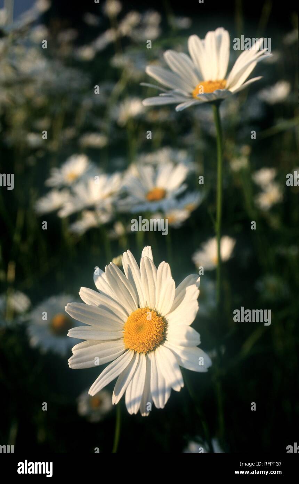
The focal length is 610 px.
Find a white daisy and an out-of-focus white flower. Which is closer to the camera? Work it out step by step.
White daisy: at (138, 332), depth ≈ 20.6 cm
Out-of-focus white flower: at (152, 186), depth ≈ 38.9 cm
Depths: 20.6 < 38.9
Answer: white daisy
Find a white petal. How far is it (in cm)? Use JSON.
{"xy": [136, 386], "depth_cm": 19.8}
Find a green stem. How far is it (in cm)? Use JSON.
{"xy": [219, 198], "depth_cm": 22.2}
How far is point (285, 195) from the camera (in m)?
0.531
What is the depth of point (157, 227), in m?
0.436
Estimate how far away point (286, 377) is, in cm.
33.7
